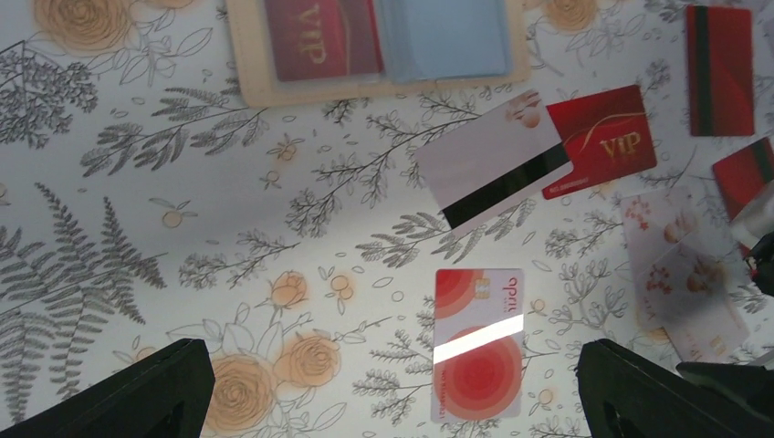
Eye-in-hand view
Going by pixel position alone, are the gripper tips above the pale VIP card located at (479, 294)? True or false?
False
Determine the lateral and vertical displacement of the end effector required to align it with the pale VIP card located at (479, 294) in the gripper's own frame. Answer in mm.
48 mm to the right and 62 mm down
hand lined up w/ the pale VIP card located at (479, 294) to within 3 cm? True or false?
False
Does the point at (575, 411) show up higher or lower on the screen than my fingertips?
Lower
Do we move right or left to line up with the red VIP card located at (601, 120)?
Right
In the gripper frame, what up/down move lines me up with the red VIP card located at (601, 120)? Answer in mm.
24 mm up
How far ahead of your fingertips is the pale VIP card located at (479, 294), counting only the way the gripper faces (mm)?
Approximately 113 mm
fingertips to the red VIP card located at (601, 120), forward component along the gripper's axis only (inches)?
Approximately 6.8 in
